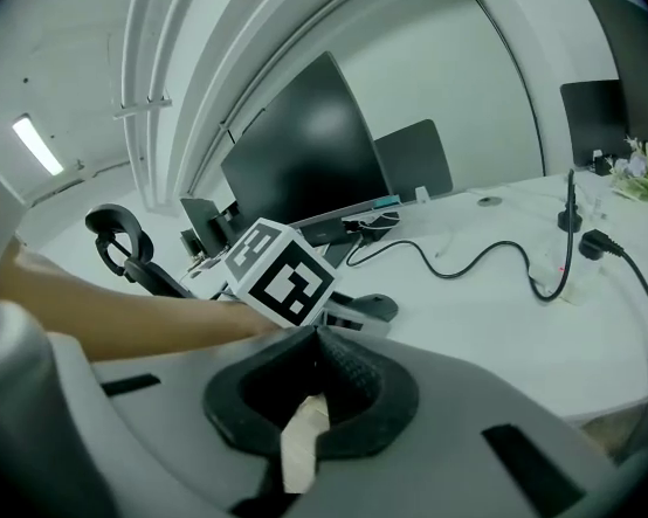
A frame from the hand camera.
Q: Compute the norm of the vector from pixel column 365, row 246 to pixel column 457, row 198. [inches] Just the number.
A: 13.3
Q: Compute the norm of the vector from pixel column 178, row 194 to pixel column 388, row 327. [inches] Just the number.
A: 131.4
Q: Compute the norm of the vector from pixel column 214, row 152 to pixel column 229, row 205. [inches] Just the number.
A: 24.0
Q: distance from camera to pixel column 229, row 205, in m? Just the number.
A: 1.828
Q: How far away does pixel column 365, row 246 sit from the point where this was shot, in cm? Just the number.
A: 46.9
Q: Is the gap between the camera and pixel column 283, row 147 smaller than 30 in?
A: yes
